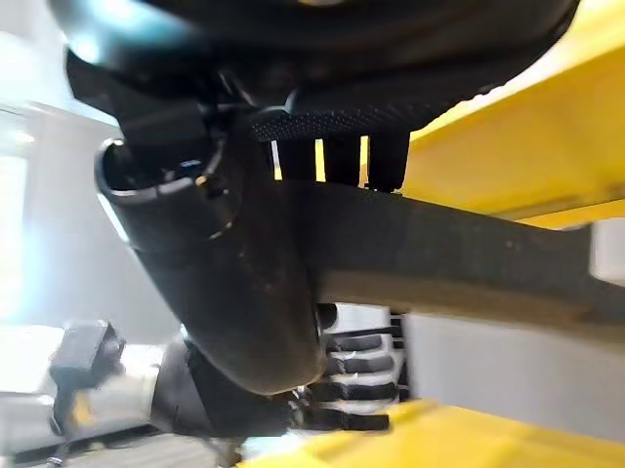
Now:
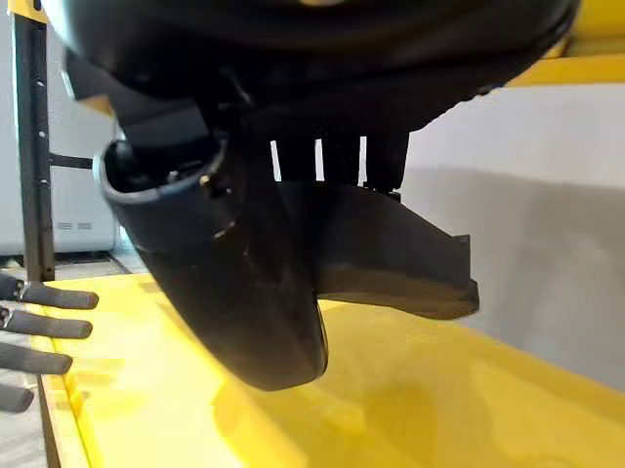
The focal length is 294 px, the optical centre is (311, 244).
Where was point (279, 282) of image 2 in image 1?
on the gripper
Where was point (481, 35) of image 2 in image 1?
on the gripper
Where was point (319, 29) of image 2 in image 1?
on the gripper
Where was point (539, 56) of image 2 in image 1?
on the gripper
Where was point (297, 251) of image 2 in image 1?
on the gripper
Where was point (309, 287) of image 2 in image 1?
on the gripper
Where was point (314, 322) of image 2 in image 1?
on the gripper
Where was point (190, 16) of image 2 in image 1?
on the gripper
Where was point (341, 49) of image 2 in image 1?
on the gripper
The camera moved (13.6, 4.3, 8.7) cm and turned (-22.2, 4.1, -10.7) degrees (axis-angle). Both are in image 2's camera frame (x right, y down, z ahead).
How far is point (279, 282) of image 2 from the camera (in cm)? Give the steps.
In image 1: it moves with the camera, so can't triangulate
Estimated depth ~ 6.7 cm
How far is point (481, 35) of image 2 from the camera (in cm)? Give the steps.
In image 1: it moves with the camera, so can't triangulate
Estimated depth ~ 4.5 cm
